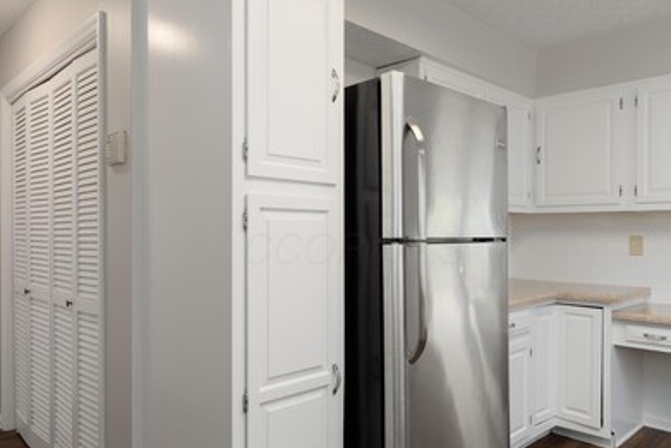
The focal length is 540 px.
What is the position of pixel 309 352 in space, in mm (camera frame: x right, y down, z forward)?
(-85, 437, 1808)

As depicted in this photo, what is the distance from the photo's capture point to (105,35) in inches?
87.5

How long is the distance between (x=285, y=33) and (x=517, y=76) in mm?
2217

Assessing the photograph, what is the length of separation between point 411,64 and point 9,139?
2.44 metres

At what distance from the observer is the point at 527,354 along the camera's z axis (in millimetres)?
2873

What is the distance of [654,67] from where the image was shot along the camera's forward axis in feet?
10.3

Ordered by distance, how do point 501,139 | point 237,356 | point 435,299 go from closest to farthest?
point 237,356 → point 435,299 → point 501,139

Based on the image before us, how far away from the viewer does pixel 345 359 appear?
2008 millimetres

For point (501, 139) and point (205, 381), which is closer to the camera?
point (205, 381)

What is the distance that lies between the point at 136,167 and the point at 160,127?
0.63ft

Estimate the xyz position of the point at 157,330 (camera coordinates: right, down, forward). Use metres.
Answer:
(-0.64, 0.39, 1.95)

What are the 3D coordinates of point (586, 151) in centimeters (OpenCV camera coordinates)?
(160, -46, 341)

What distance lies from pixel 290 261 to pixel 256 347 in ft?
0.97

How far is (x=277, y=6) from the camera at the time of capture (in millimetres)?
1745

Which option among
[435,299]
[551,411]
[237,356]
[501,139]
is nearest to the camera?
[237,356]

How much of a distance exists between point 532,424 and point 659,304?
3.84 feet

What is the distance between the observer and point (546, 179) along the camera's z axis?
11.8 feet

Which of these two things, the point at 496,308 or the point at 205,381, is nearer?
the point at 205,381

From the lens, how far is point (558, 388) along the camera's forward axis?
307cm

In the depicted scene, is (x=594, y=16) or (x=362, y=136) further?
(x=594, y=16)

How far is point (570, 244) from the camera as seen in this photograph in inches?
147

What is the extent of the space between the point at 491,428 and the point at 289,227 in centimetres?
124

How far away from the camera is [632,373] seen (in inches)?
124
